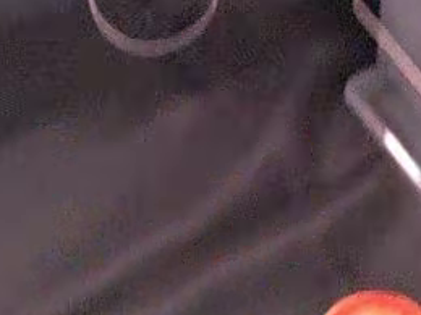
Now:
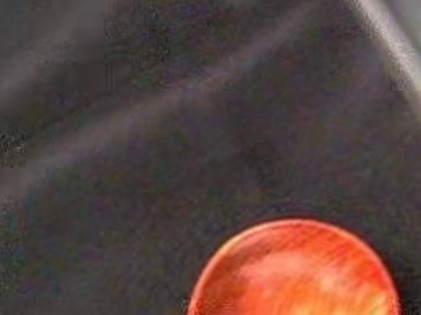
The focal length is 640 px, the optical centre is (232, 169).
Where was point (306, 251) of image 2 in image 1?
[381, 314]
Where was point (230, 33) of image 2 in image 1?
[327, 193]
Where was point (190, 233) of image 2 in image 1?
[306, 314]
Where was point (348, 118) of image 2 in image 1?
[406, 242]
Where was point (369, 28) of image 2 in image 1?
[416, 186]
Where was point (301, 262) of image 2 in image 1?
out of view
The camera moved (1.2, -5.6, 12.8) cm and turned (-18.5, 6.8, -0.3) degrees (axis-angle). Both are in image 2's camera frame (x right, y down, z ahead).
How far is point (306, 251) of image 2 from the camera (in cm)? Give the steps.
Match in image 1: (381, 314)
Lens distortion: small
With the camera's turn undone = (381, 314) rotated by (18.5, -6.8, 0.3) degrees = (300, 104)
Shift in y = 104 - 251 = -147 px
Pixels from centre = 104 - 169 = -65 px
Depth = (focal length * move down - pixels from centre * move ahead) / shift = (640 * (-5.6) - (-65) * 12.8) / (-147) = (-3584 - (-832)) / (-147) = -2752 / (-147) = 18.7 cm
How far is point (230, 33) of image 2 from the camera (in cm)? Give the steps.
Match in image 1: (327, 193)
Lens distortion: small
With the camera's turn undone = (327, 193) rotated by (18.5, -6.8, 0.3) degrees = (252, -18)
Shift in y = -18 - 33 = -51 px
Pixels from centre = -18 - 169 = -187 px
Depth = (focal length * move down - pixels from centre * move ahead) / shift = (640 * (-5.6) - (-187) * 12.8) / (-51) = (-3584 - (-2393.6)) / (-51) = -1190.4 / (-51) = 23.3 cm
